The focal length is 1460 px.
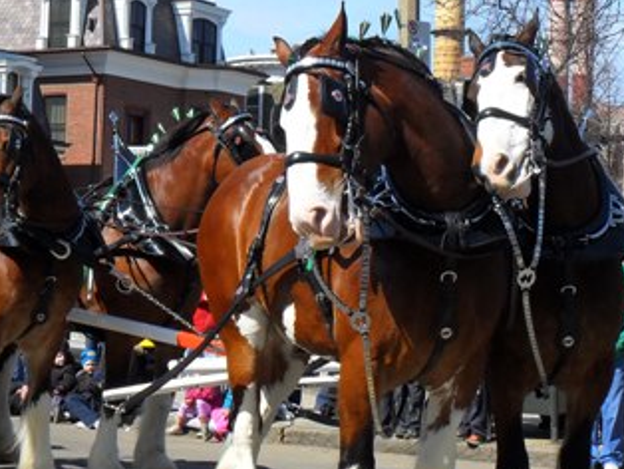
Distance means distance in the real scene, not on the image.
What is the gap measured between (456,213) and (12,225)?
3.46 m

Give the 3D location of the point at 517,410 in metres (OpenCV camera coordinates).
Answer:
(1.04, 0.89, 7.55)

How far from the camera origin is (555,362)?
7491mm

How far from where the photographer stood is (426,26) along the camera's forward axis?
45.8 feet

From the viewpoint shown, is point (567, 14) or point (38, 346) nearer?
point (38, 346)

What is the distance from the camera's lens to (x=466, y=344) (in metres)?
7.05

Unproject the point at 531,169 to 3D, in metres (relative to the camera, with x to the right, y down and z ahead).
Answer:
(0.99, -0.29, 6.69)

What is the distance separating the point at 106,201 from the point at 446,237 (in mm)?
4829

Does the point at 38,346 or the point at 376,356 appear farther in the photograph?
the point at 38,346

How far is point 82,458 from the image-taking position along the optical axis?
13.0 m

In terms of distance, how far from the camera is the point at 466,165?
703 cm

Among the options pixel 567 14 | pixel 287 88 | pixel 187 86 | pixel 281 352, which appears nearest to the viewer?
pixel 287 88

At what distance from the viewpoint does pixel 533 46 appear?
23.6ft

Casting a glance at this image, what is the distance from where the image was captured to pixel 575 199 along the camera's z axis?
745 centimetres

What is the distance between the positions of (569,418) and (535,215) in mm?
1086

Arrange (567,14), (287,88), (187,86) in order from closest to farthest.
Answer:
(287,88) → (567,14) → (187,86)

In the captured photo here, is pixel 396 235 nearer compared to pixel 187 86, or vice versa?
pixel 396 235

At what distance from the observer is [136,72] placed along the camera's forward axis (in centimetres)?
5417

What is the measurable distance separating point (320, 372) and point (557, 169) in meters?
3.31

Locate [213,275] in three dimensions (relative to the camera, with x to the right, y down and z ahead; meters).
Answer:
(-0.60, 0.25, 8.84)

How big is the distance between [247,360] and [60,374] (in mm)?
6706

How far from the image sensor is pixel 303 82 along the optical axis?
6.54 metres

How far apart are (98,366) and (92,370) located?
10 cm
